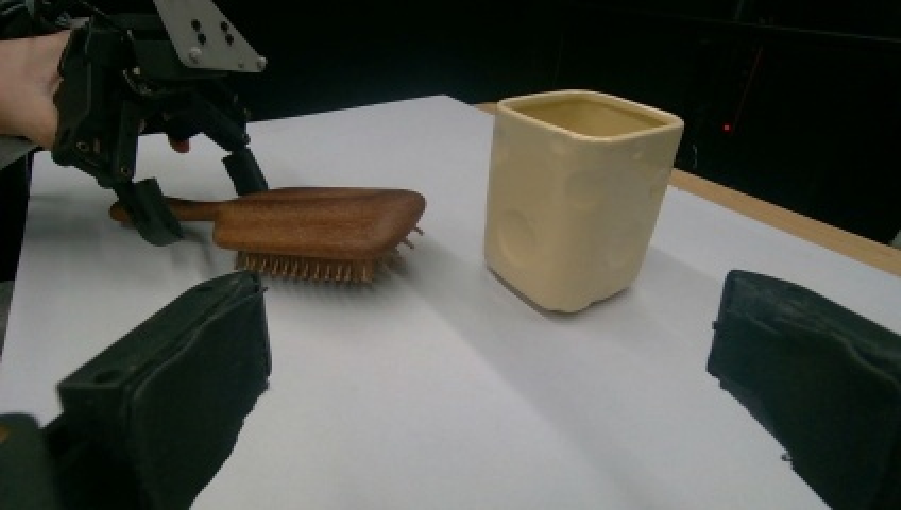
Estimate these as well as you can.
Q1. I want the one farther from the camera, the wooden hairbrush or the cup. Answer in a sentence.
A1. When the wooden hairbrush and the cup are compared by camera distance, the farther is the wooden hairbrush.

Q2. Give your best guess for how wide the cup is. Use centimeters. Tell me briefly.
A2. In reality, the cup is 9.9 centimeters wide.

